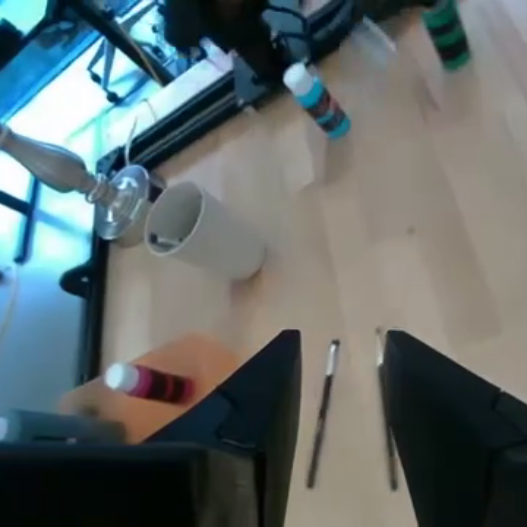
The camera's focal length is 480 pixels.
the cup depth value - 47 centimetres
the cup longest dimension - 14 centimetres
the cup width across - 7 centimetres
